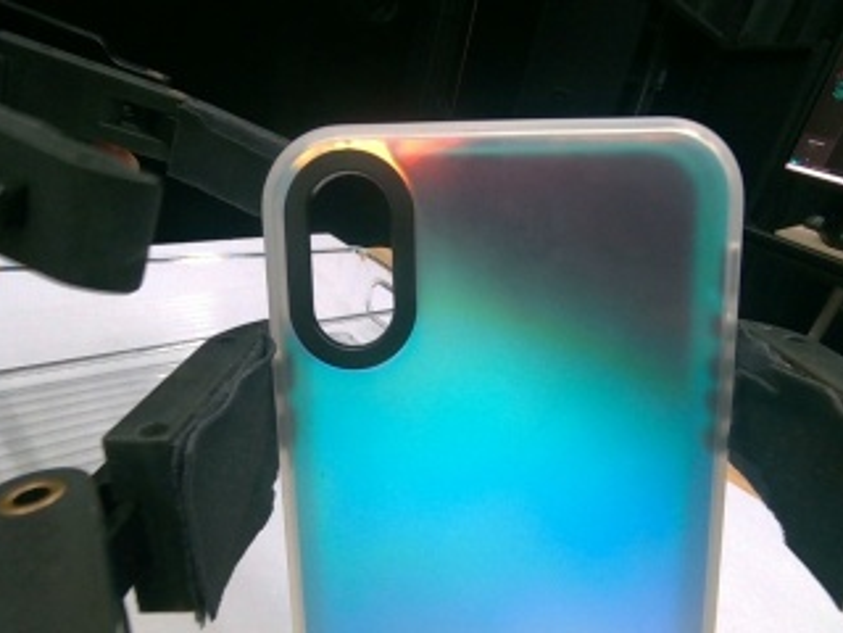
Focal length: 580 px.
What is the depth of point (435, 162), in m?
0.076
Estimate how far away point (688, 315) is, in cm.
7.8
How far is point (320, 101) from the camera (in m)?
1.204
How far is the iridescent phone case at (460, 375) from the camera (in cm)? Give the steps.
Real size ~ 6.3 cm
Edges: (277, 375), (728, 375)
Size in pixels = 728 - 277 = 451 px
Depth = focal length * real size / size in pixels = 580 * 6.3 / 451 = 8.1 cm
